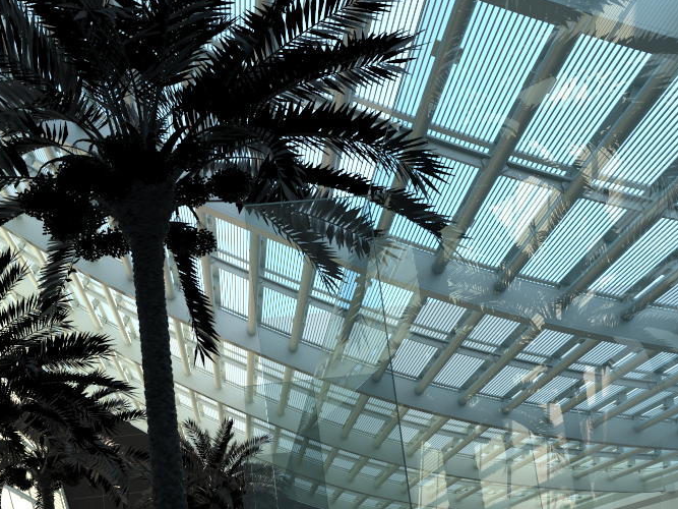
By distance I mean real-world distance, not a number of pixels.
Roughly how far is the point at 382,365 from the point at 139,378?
1022 inches

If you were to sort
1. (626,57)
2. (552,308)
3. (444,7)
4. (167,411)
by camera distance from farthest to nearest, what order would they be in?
1. (167,411)
2. (444,7)
3. (552,308)
4. (626,57)

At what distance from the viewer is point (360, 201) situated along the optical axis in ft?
12.3

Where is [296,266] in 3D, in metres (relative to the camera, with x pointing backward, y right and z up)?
(-3.60, -0.17, -0.05)

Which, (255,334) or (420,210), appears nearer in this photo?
(420,210)

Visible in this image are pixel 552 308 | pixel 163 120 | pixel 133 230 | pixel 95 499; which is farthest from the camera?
pixel 95 499

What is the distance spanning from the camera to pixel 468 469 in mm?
2479

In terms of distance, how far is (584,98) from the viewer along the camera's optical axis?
1664 millimetres

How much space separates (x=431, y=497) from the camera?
293cm

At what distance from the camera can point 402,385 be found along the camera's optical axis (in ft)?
10.8

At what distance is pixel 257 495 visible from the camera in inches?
235

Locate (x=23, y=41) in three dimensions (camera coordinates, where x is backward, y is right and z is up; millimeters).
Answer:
(-6575, -2229, 1476)

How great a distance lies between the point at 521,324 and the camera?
2009 mm

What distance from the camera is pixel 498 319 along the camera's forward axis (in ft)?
7.11

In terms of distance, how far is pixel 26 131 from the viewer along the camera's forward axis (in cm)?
736

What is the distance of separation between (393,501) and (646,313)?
202cm

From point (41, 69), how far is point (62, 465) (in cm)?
1273

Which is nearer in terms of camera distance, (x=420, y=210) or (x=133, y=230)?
(x=420, y=210)

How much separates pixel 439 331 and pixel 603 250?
45.5 inches

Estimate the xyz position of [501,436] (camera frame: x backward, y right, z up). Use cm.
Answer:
(-218, 40, -44)

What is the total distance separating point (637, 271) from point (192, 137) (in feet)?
18.9

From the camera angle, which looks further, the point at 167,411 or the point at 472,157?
the point at 167,411

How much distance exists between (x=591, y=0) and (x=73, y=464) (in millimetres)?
17198
